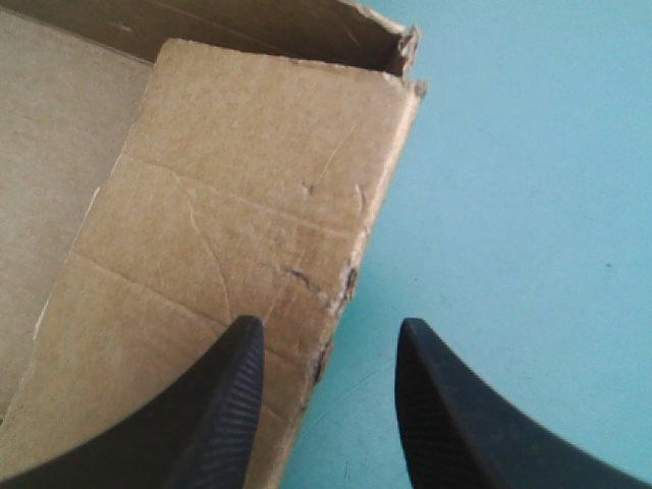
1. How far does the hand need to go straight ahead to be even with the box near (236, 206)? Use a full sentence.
The approach-axis offset between the TCP and the box near (236, 206) is 35 millimetres.
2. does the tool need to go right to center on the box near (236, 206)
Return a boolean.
false
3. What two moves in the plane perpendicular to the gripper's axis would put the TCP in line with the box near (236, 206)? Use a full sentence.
In gripper coordinates, pointing the fingers straight at the box near (236, 206) calls for a shift of 27 millimetres to the left and 26 millimetres up.
